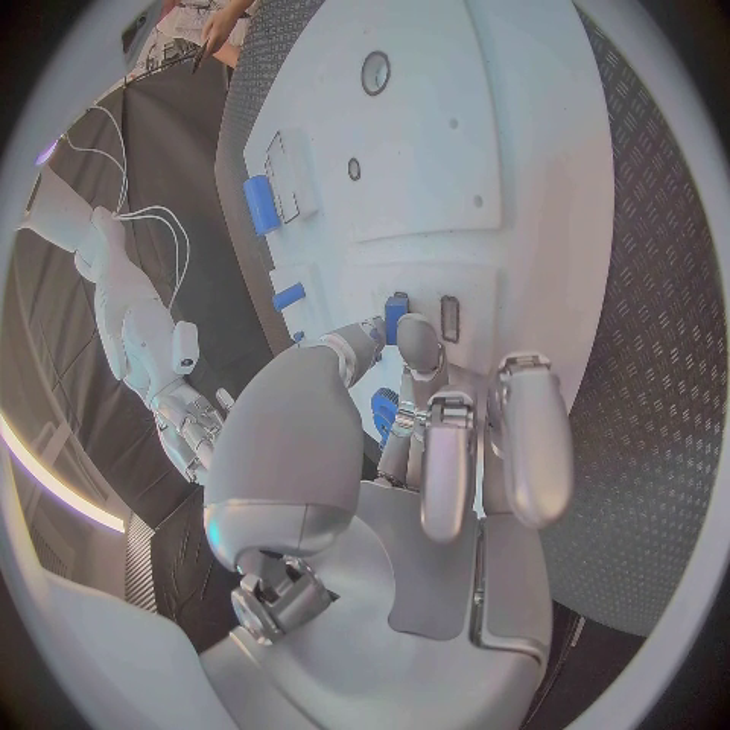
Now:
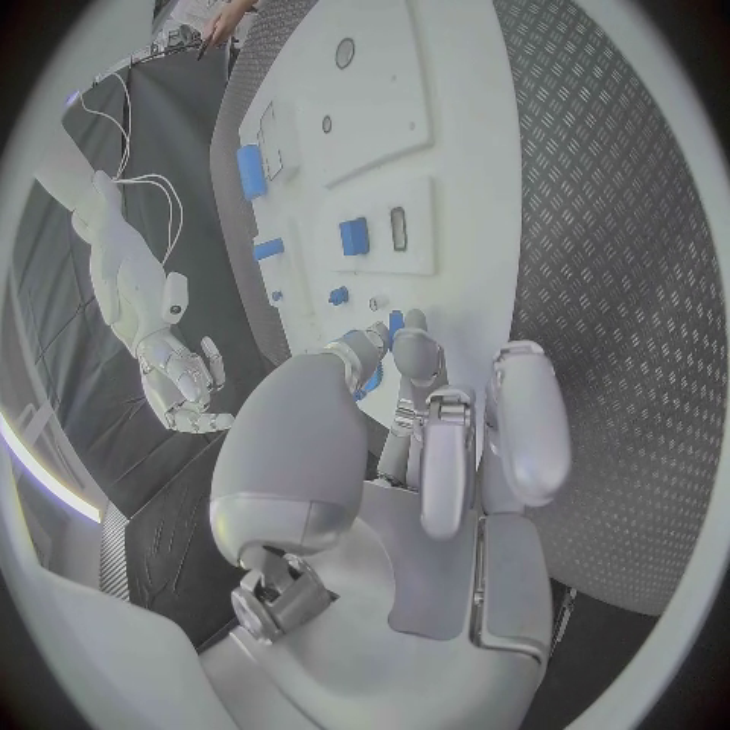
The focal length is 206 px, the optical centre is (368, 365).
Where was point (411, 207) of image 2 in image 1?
[468, 301]
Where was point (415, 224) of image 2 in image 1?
[472, 320]
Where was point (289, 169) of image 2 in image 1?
[307, 212]
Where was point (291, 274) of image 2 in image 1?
[315, 322]
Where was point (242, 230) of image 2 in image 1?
[258, 263]
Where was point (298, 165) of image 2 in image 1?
[318, 208]
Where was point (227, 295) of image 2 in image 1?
[244, 312]
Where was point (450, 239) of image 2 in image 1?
[510, 340]
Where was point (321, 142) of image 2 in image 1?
[347, 189]
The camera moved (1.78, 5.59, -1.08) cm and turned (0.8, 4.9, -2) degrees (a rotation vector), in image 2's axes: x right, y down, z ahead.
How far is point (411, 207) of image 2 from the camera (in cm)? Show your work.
Match in image 1: (468, 301)
Lens distortion: too large to triangulate
Depth by eye ≈ 11.4 cm
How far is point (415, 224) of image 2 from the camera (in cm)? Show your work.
Match in image 1: (472, 320)
Lens distortion: too large to triangulate
Depth by eye ≈ 11.7 cm
